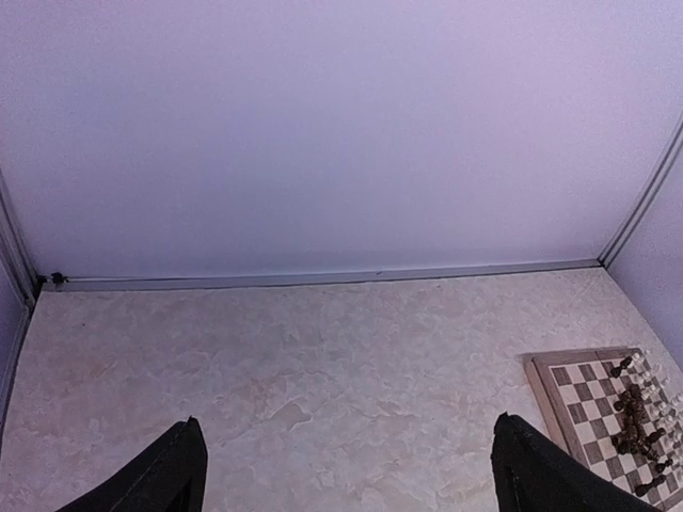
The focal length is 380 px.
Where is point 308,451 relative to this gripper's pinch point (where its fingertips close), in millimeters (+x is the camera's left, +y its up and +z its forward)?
(36, -147, 254)

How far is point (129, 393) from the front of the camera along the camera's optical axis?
34.7 cm

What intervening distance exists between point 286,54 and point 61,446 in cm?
47.2

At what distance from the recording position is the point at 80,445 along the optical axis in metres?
0.286

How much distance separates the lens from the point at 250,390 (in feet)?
1.274

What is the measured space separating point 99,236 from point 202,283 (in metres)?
0.158

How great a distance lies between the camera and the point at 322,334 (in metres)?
0.469

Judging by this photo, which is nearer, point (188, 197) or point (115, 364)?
point (115, 364)

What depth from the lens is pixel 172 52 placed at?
31.7cm

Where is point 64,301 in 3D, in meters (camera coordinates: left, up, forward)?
(0.372, -0.059, 0.407)

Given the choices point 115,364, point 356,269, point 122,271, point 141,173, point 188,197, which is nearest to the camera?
point 115,364

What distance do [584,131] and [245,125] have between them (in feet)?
1.753

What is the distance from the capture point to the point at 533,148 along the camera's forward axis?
521mm

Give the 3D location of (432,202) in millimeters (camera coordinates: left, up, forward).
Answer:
(-133, 81, 545)

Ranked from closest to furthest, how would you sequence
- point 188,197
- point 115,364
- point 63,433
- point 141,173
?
point 63,433, point 115,364, point 141,173, point 188,197

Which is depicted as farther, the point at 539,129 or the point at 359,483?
the point at 539,129

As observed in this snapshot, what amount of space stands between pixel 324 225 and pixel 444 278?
0.745 feet

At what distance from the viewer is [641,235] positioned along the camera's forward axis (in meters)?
0.712

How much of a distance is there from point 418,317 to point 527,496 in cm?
45.5

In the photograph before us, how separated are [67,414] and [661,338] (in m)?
1.090

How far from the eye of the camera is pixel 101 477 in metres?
0.269

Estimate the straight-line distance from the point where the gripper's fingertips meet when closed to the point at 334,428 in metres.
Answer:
0.310

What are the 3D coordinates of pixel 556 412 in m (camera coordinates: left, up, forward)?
(-0.276, -0.201, 0.406)

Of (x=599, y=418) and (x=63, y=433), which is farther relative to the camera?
(x=599, y=418)

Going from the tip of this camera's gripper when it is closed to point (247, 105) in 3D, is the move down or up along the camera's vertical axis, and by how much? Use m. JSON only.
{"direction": "up", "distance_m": 0.217}

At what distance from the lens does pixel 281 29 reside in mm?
333

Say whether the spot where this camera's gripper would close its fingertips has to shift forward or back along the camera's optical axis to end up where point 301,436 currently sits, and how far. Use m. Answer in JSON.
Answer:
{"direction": "forward", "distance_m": 0.266}
